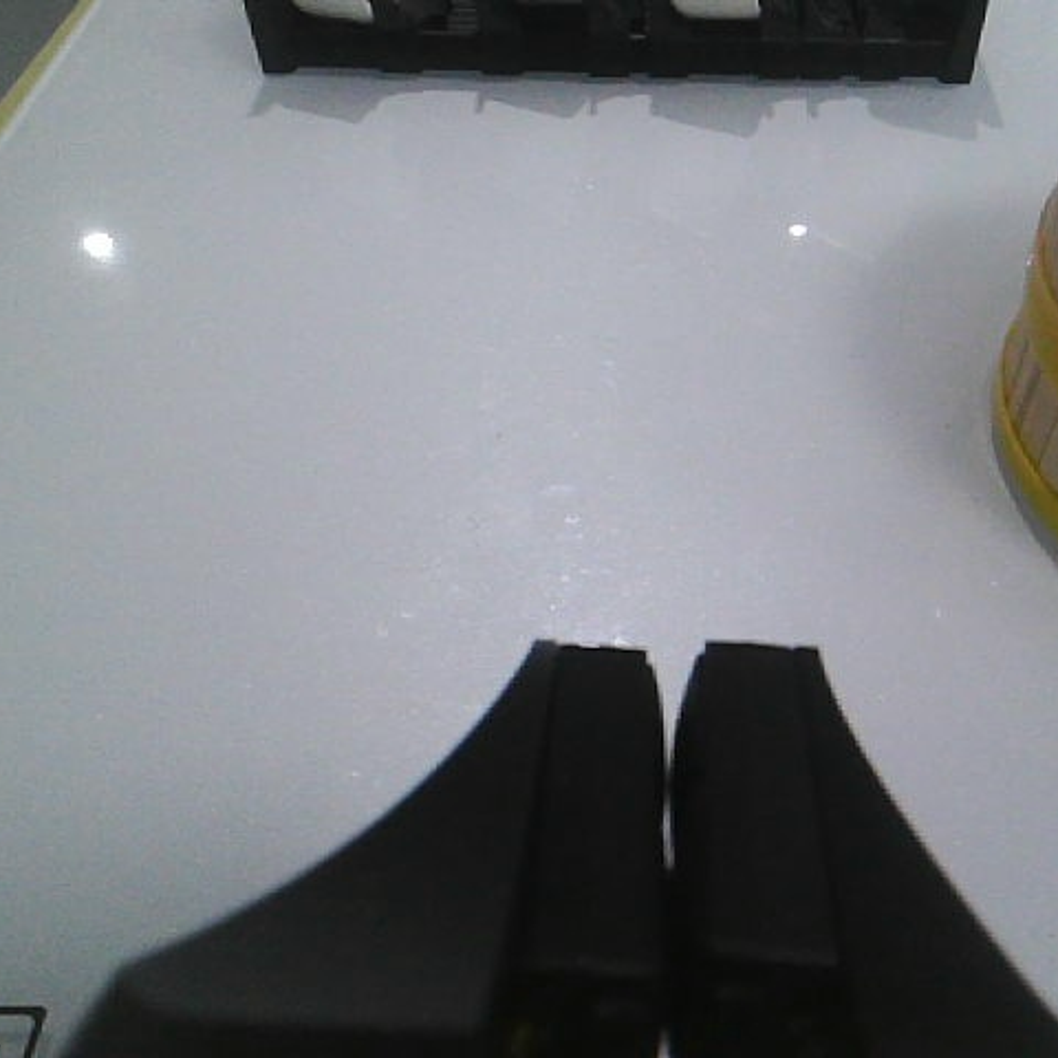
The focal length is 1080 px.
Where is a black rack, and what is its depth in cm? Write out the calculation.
Pixel: (605, 38)
Endpoints: (254, 41), (977, 41)
Apparent size = 977 − 254 = 723 px
Physical size ≈ 40.0 cm
Distance from the camera = focal length × physical size / apparent size = 1080 × 40.0 / 723 = 59.8 cm
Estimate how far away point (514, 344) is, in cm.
47.0
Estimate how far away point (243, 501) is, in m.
0.409
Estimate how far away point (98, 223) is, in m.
0.522
